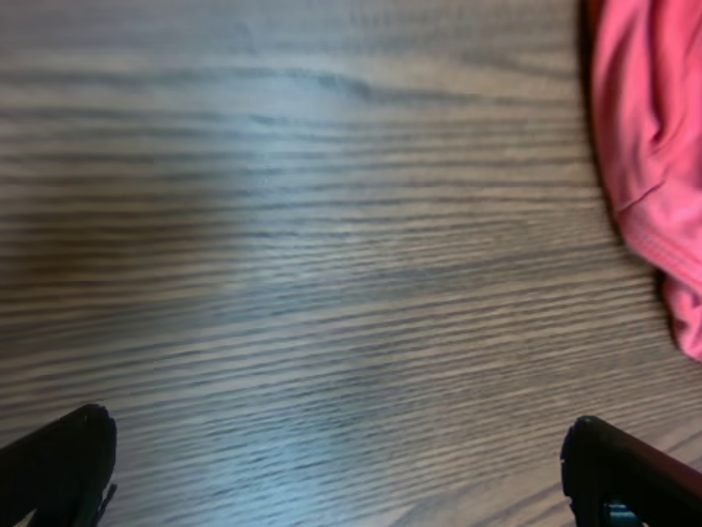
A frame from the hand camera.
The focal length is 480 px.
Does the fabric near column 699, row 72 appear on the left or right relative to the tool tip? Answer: right
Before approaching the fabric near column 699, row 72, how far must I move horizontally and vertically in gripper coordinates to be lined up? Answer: Right 14.2 centimeters, up 5.9 centimeters.
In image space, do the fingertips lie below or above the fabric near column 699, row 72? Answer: Below.
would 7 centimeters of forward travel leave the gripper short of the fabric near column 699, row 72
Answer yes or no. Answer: Yes.
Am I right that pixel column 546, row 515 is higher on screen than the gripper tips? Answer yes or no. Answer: No.
